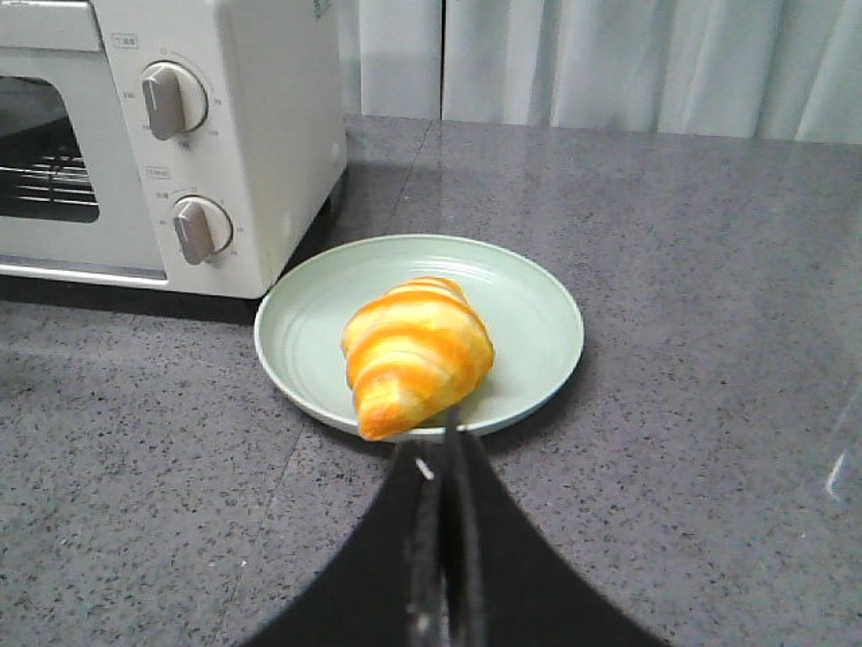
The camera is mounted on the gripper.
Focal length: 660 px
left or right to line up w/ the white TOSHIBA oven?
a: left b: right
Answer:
a
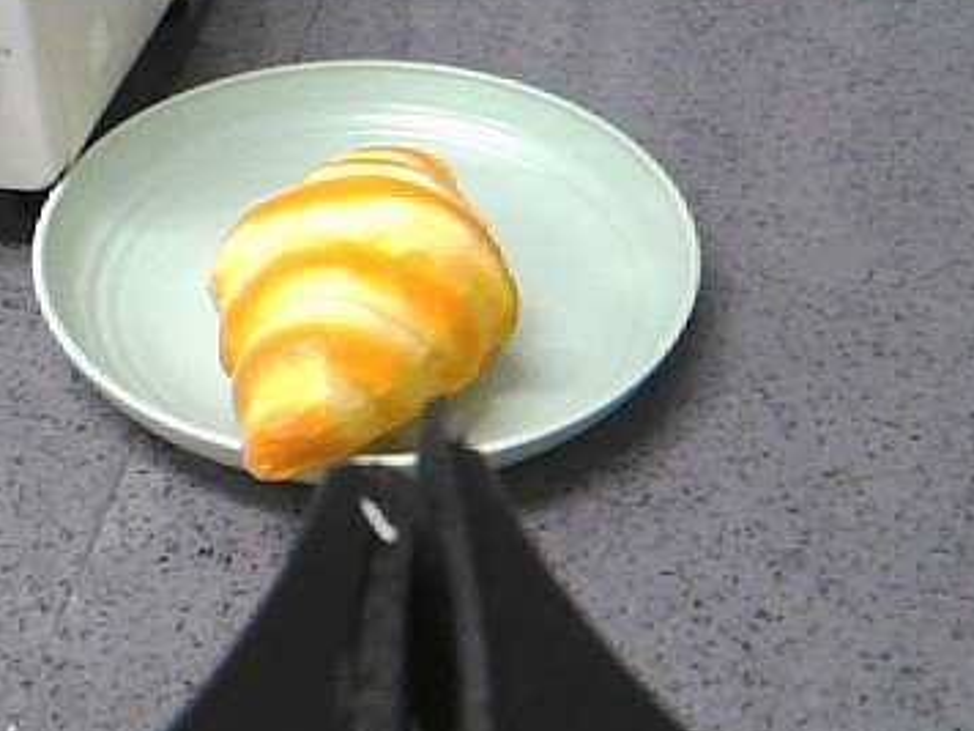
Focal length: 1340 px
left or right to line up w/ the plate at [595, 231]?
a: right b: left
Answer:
a
